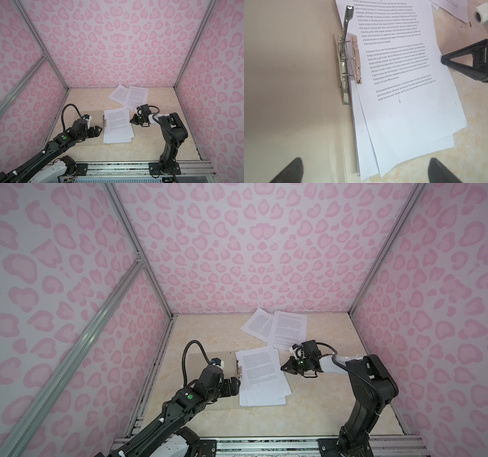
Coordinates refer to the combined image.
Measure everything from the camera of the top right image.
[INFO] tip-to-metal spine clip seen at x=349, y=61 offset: Left: 2.1 cm, up: 2.2 cm, forward: 13.9 cm.
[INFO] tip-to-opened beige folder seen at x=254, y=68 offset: Left: 13.3 cm, up: 2.6 cm, forward: 10.6 cm.
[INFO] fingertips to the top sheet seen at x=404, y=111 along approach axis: 14.7 cm.
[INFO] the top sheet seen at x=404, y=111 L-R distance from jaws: Right: 7.3 cm.
